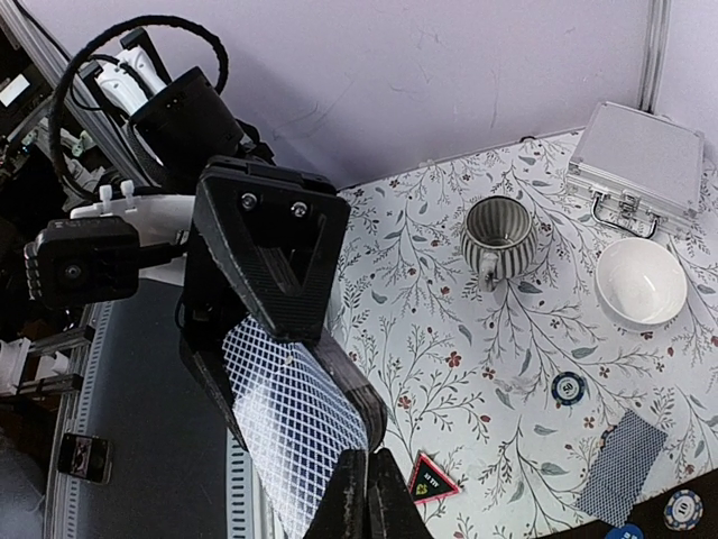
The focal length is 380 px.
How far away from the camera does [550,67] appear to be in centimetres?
56.5

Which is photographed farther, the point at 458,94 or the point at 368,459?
the point at 458,94

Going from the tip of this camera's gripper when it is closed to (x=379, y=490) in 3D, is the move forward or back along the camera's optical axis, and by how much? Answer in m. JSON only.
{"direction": "back", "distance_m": 0.022}

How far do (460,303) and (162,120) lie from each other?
0.400m

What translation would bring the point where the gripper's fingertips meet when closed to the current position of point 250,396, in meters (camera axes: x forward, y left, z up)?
(0.041, 0.043, 0.004)

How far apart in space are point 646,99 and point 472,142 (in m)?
0.405

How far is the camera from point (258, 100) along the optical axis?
587 mm

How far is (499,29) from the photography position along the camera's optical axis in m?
0.511

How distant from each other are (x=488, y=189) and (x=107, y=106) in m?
0.549

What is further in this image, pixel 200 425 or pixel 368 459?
pixel 200 425

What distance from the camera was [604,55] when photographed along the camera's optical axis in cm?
53.6

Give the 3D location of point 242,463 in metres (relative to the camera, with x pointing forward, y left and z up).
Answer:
(0.430, 0.151, -0.249)

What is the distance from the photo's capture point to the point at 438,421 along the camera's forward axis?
0.403 m

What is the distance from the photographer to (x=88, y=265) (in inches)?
5.32

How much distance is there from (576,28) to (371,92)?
0.385 meters

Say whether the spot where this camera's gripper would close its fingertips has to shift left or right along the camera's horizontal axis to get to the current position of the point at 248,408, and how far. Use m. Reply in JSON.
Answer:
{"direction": "left", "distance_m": 0.043}

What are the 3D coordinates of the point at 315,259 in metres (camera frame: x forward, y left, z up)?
(0.136, 0.016, 0.003)

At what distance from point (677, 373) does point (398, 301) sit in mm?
376

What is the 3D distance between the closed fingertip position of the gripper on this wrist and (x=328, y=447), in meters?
0.013

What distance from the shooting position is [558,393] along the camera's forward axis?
0.373 metres

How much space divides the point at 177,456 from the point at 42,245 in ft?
1.513

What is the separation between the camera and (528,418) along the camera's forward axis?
0.371 metres

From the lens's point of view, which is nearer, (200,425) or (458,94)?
(200,425)

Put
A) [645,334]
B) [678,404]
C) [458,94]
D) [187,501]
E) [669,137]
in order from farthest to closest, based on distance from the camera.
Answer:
[458,94]
[669,137]
[187,501]
[645,334]
[678,404]

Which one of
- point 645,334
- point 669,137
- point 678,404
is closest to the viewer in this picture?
point 678,404

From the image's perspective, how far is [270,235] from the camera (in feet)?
0.490

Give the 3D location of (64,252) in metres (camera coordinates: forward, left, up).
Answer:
(0.124, 0.121, 0.006)
